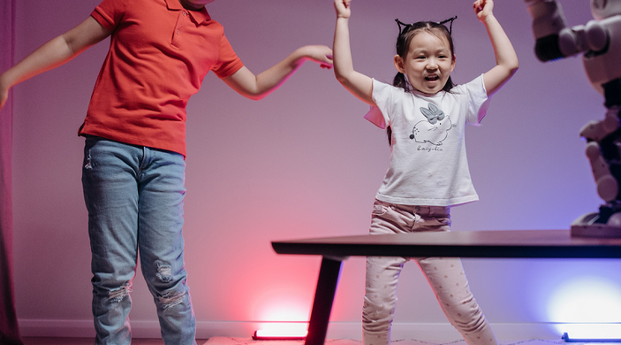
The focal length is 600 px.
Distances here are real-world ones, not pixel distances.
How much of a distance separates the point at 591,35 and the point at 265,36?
5.15ft

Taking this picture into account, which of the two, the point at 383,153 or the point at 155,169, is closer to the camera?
the point at 155,169

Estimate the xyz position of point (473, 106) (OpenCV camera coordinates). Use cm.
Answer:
(43, -17, 157)

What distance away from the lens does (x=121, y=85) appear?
4.66 feet

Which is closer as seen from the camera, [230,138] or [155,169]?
[155,169]

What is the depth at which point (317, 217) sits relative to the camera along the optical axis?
2.28m

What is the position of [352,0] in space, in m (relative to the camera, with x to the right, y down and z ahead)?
(0.16, -0.67, 2.30)

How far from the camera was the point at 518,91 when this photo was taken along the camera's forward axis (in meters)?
2.30

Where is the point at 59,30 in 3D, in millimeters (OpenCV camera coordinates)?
(-972, -550, 2299)

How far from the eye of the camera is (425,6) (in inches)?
90.3

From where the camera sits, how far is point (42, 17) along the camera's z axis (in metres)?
2.30

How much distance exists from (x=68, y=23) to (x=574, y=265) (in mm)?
2134

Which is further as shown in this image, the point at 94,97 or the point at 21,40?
the point at 21,40

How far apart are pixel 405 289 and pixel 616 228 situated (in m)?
1.49

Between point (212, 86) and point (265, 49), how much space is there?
249 mm

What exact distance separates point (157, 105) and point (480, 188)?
134cm

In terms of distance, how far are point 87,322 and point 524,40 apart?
1.97 meters

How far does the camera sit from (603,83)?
3.03ft

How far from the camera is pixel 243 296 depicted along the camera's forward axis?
89.9 inches

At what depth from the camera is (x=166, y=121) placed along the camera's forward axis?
57.1 inches

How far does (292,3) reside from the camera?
2.31 metres
